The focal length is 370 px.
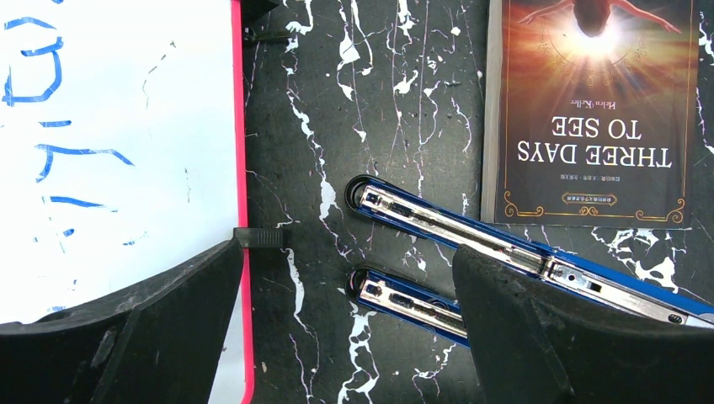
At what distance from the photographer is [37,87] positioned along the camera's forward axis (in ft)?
0.557

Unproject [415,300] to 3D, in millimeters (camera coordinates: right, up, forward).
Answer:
(43, -63, 239)

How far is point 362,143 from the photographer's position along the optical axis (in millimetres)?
267

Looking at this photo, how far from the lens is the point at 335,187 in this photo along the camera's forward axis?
0.268 meters

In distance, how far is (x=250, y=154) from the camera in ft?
0.884

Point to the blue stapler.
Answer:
[471, 240]

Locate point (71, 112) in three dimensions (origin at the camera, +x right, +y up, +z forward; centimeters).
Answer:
(-13.7, 4.6, 17.7)

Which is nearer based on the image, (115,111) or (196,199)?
(115,111)

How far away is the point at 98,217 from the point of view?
185 millimetres

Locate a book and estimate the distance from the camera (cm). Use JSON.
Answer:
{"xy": [589, 109], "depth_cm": 25.0}

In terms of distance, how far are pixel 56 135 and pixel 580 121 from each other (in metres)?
0.312

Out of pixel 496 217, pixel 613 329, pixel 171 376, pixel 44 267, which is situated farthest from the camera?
pixel 496 217

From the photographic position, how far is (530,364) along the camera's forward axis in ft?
0.280

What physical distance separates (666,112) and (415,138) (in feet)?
0.571

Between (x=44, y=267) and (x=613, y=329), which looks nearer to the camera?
(x=613, y=329)

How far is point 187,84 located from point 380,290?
17.2 cm

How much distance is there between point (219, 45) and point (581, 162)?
25.1cm

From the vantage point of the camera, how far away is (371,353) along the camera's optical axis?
267 mm

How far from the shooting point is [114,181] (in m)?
0.188
